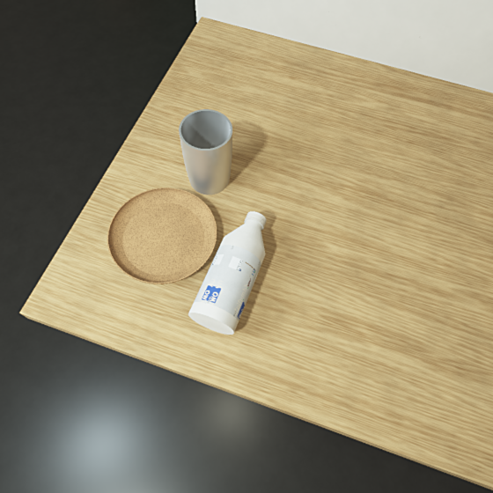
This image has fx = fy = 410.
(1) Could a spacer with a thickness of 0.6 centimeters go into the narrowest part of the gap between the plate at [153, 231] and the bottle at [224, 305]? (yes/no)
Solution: yes
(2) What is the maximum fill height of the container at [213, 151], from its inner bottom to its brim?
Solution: ~11.1 centimeters
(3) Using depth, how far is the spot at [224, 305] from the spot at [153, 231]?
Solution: ~18.1 centimeters
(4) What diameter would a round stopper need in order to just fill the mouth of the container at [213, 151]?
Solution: ~6.8 centimeters
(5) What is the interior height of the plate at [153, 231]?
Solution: ~1.5 centimeters
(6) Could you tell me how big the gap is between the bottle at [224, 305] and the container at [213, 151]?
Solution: ~7.0 centimeters
